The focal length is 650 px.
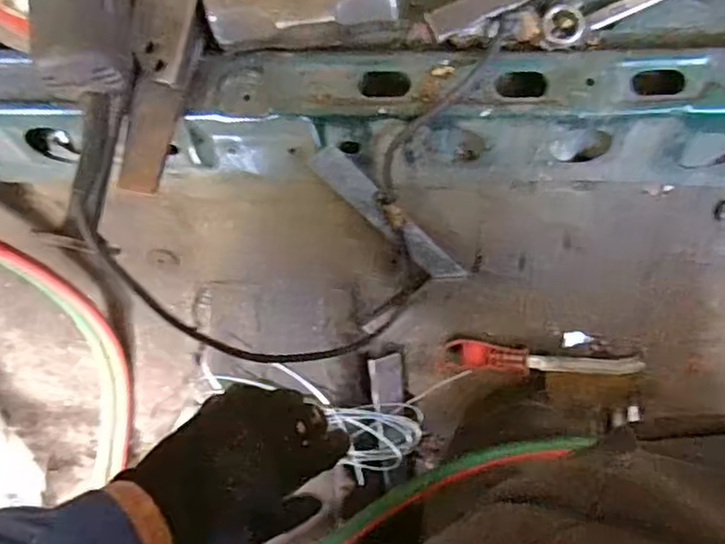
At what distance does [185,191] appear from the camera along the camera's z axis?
1.939 ft

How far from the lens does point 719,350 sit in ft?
2.09

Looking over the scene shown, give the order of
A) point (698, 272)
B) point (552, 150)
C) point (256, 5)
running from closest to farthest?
point (256, 5) → point (552, 150) → point (698, 272)

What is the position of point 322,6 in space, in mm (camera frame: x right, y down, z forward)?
(-25, -179, 446)

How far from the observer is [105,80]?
427mm

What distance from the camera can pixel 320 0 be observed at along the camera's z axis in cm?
44.5

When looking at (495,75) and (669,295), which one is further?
(669,295)

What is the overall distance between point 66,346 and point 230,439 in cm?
31.2

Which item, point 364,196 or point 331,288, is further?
point 331,288

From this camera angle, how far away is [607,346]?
666mm

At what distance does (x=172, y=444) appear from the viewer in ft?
1.59

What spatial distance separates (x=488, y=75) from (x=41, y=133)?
34.9cm

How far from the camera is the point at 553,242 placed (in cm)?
60.6

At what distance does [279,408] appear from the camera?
51.6 cm

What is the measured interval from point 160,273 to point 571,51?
43.6 centimetres

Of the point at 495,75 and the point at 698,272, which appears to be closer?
the point at 495,75

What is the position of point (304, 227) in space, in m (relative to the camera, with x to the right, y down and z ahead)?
(-0.050, -0.041, 0.602)

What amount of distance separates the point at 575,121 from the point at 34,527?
0.42 m

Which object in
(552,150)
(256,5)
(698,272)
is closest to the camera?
(256,5)

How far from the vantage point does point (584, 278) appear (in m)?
0.62

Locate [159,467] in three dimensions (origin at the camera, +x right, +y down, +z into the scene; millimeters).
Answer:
(-138, 135, 479)

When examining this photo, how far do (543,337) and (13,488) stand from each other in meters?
0.59

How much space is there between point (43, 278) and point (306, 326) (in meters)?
0.25
